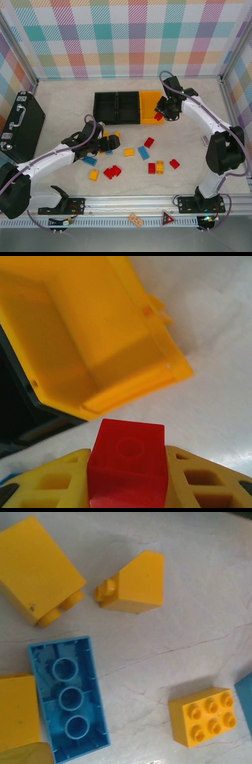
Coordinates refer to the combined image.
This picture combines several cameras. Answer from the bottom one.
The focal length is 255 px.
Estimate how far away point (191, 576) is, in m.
0.20
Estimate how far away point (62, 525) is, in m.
0.15
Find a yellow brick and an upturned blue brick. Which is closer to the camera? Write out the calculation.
Yellow brick: at (203, 715), depth: about 18.5 cm
Upturned blue brick: at (69, 698), depth: about 14.1 cm
Depths: 14.1 < 18.5
Closer to the camera: upturned blue brick
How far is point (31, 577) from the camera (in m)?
0.12
